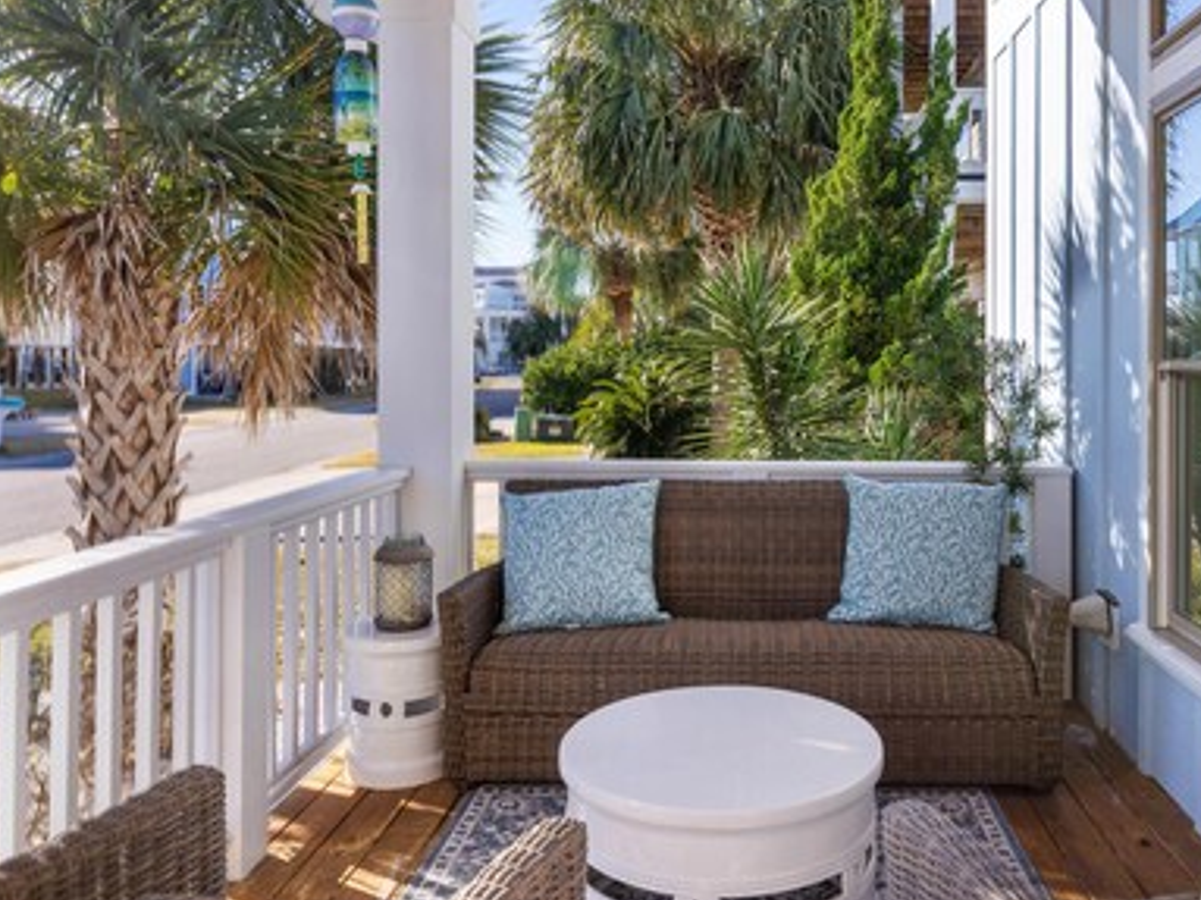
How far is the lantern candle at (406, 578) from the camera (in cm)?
297.7
